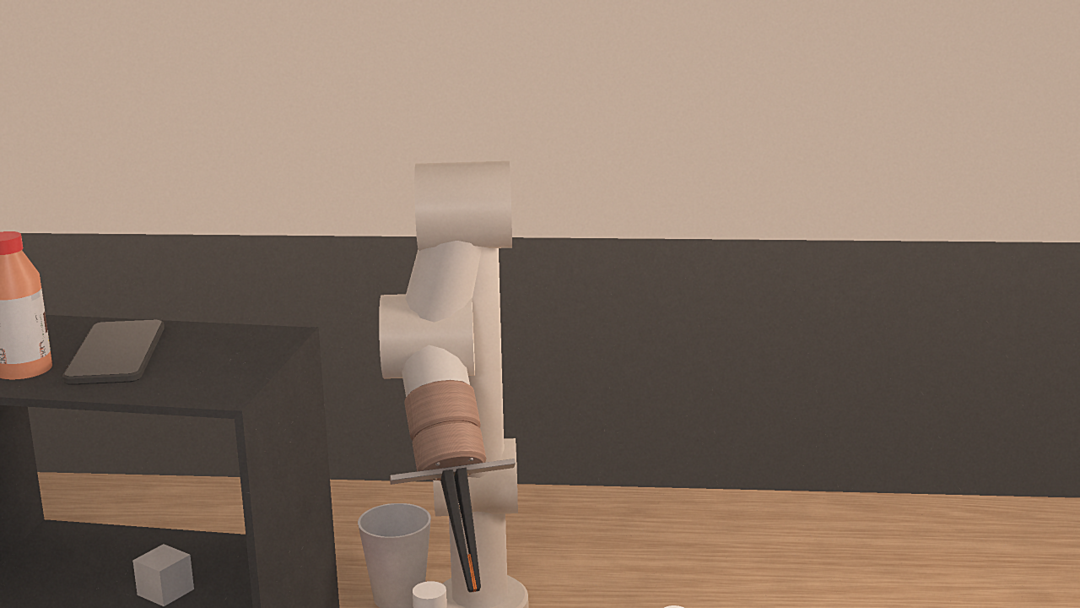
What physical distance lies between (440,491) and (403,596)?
0.655 feet

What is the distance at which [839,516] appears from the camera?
2.036 metres

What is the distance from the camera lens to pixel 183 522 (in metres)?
2.056

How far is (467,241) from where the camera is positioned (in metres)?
1.499

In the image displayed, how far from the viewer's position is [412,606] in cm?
182.8

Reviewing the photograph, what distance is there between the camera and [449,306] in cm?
152.2

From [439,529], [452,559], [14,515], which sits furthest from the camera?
[439,529]

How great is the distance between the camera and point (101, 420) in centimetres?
434.8

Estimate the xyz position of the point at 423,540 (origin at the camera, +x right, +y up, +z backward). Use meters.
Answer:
(-0.145, -0.292, -1.800)

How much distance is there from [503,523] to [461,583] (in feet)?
0.295

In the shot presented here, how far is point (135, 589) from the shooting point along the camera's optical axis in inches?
55.69

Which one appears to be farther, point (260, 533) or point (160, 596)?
point (160, 596)

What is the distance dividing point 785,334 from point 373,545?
3.302 metres

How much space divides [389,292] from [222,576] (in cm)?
398.8

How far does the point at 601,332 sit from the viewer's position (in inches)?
195.74

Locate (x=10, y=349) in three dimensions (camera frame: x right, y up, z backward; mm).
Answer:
(-474, -40, -1299)

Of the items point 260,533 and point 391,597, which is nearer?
point 260,533
